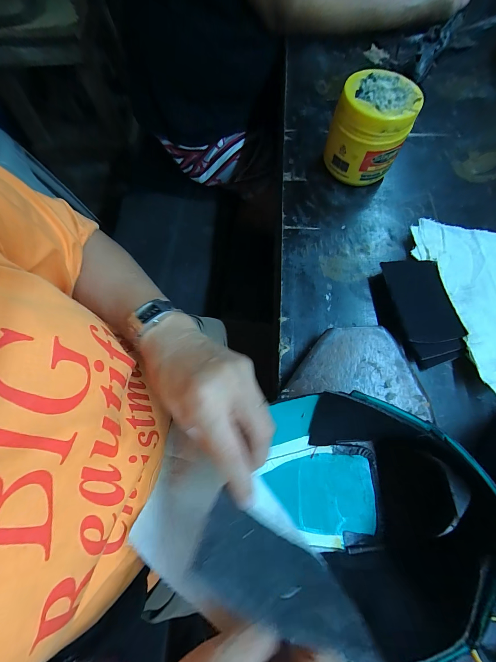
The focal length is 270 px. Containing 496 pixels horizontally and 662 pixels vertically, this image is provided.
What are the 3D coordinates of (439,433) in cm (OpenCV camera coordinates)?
(14.1, 7.6, 19.7)

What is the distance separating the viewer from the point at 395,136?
0.998ft

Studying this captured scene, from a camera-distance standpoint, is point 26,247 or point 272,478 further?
point 272,478

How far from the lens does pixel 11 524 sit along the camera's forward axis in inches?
5.77

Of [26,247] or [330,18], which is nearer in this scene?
[26,247]

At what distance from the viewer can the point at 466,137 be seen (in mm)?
395

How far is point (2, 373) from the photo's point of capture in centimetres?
14.8

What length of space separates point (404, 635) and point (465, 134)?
1.919ft

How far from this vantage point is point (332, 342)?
29.7cm

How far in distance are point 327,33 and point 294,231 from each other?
37.8 cm

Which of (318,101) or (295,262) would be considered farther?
(318,101)

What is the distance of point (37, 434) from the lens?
0.153m

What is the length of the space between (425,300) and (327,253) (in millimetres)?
130

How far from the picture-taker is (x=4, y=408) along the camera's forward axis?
141 mm

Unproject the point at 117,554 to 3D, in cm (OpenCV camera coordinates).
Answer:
(-10.4, 17.9, 21.3)

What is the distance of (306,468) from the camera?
0.260 metres

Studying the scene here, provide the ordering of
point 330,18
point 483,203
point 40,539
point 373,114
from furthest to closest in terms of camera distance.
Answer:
point 330,18, point 483,203, point 373,114, point 40,539

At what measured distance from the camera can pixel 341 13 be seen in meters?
0.414

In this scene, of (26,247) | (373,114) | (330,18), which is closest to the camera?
(26,247)

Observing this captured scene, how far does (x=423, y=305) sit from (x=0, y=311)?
0.388 metres

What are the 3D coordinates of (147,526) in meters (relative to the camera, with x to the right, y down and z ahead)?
(-0.083, 0.161, 0.221)

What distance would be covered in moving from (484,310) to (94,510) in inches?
17.08

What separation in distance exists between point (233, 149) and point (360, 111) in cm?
35.2
